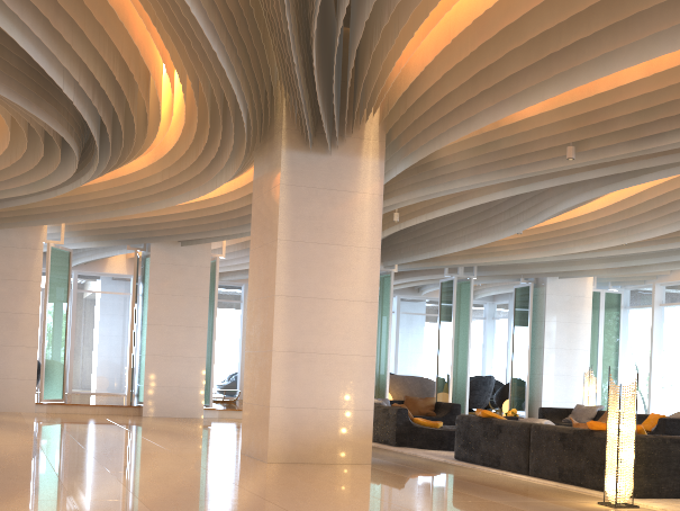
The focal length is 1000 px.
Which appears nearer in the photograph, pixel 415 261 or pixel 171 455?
pixel 171 455

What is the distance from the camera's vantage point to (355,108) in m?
10.9

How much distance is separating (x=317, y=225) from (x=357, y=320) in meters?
1.17

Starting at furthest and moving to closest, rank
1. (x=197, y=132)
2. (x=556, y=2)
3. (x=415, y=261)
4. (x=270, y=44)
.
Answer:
1. (x=415, y=261)
2. (x=197, y=132)
3. (x=270, y=44)
4. (x=556, y=2)

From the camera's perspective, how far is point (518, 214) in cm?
1620

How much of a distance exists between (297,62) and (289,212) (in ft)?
9.99

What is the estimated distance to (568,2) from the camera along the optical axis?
302 inches

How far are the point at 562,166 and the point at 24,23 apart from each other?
612 centimetres

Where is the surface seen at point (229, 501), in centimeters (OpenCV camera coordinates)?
(-85, 189, 756)

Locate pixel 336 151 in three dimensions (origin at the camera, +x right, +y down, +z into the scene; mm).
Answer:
(-39, -1177, 11581)

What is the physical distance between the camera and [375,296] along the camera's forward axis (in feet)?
38.0

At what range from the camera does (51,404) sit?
19.6 metres

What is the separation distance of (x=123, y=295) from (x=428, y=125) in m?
18.5

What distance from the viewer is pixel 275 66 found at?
1079 centimetres

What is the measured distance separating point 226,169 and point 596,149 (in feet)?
16.0

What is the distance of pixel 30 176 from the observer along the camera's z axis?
47.8 ft

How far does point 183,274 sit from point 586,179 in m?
10.4

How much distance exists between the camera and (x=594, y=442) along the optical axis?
9.54m

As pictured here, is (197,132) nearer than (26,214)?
Yes

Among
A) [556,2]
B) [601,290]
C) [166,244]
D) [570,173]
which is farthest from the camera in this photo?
[601,290]

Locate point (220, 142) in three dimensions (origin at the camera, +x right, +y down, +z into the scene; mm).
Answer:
(-1546, -1451, 13135)

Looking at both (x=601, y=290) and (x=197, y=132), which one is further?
(x=601, y=290)

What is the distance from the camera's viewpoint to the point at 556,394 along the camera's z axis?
76.0 ft
